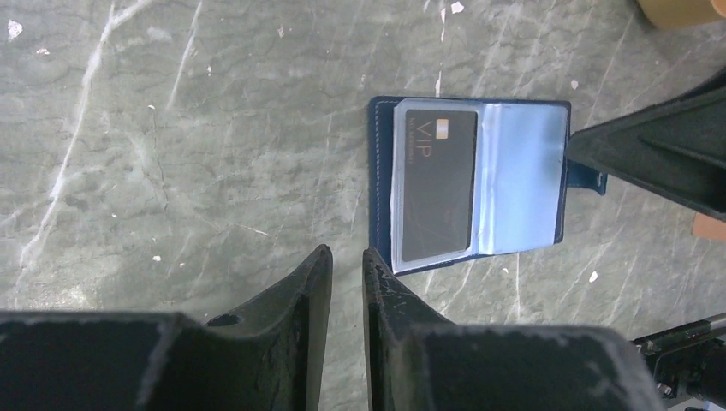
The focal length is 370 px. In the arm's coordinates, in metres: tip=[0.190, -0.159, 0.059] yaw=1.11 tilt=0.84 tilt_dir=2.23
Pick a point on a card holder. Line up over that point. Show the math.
Card holder: at (475, 203)
Where the gripper would land: (305, 226)
Error right in the image ≈ 0.105 m
Error up in the image ≈ 0.009 m
Image right, in the arm's axes = (cos(yaw), sin(yaw)) = (cos(1.11), sin(1.11)) = (0.445, 0.896)
Image up, in the arm's axes = (-sin(yaw), cos(yaw)) = (-0.896, 0.445)
Move = error right * image right + error up * image up = 0.105 * (0.445, 0.896) + 0.009 * (-0.896, 0.445) = (0.039, 0.098) m
Goal = tip + move = (0.190, -0.159) + (0.039, 0.098) = (0.229, -0.061) m
Length of the move = sqrt(0.039^2 + 0.098^2) = 0.105 m
Lined up before the move (within 0.02 m)? 0.105 >= 0.02, so no
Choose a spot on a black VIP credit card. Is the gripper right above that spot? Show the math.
Black VIP credit card: at (439, 130)
Where the gripper would land: (305, 226)
Error right in the image ≈ 0.075 m
Error up in the image ≈ 0.052 m
Image right, in the arm's axes = (cos(yaw), sin(yaw)) = (cos(1.11), sin(1.11)) = (0.445, 0.896)
Image up, in the arm's axes = (-sin(yaw), cos(yaw)) = (-0.896, 0.445)
Move = error right * image right + error up * image up = 0.075 * (0.445, 0.896) + 0.052 * (-0.896, 0.445) = (-0.013, 0.090) m
Goal = tip + move = (0.190, -0.159) + (-0.013, 0.090) = (0.177, -0.069) m
Length of the move = sqrt((-0.013)^2 + 0.090^2) = 0.091 m
Lined up (within 0.02 m)? 0.091 >= 0.02, so no
